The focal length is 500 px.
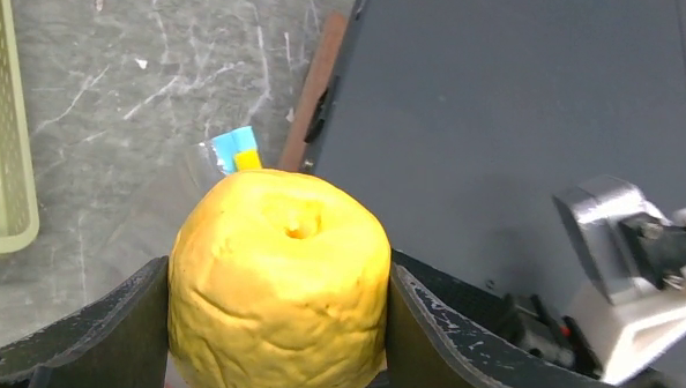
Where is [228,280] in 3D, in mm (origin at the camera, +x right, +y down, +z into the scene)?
(-26, 20, 112)

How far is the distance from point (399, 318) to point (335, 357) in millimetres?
18

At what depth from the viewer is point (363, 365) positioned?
124mm

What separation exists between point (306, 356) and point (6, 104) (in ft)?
1.156

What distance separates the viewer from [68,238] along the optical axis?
0.397m

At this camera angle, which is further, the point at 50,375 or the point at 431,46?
the point at 431,46

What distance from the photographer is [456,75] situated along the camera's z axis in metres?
0.290

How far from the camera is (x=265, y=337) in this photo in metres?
0.111

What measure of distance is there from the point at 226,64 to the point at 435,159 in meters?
0.381

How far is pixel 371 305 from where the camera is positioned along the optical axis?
123mm

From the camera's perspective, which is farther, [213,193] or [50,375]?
[213,193]

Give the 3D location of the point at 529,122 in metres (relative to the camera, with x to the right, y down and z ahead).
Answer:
(0.109, -0.041, 0.304)

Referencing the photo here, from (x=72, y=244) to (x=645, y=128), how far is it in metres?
0.444

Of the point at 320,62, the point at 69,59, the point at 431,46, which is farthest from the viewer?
the point at 320,62

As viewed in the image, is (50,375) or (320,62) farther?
(320,62)

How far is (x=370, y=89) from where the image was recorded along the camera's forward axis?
0.255 meters

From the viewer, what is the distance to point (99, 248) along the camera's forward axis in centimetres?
41.0

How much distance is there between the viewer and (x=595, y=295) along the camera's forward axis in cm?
20.4

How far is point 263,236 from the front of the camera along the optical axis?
4.66 inches

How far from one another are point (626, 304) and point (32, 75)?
18.55 inches

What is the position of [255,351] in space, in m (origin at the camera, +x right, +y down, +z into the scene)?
(-0.020, 0.036, 0.112)

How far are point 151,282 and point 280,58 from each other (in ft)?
1.773

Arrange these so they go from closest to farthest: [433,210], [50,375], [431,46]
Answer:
[50,375] → [433,210] → [431,46]
